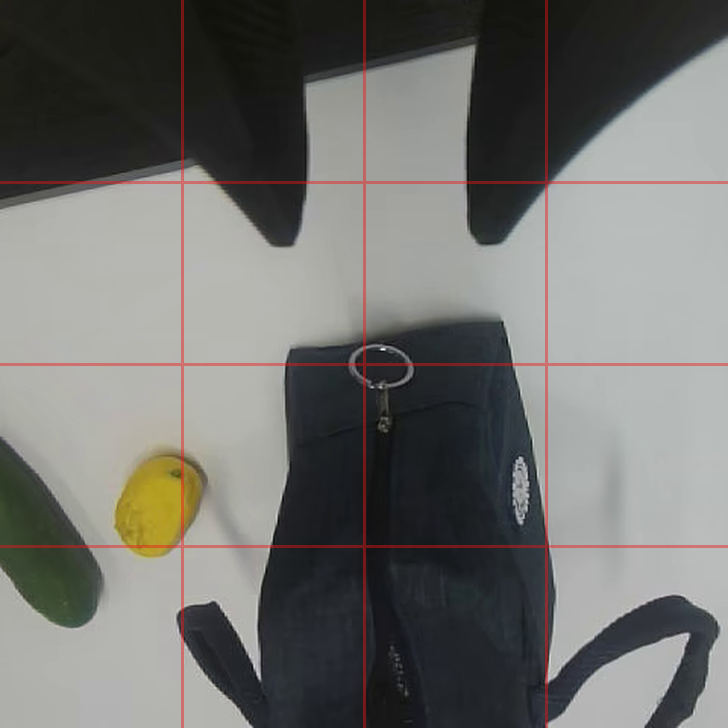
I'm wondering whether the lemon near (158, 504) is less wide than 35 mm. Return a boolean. False
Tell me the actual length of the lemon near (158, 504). 72 mm.
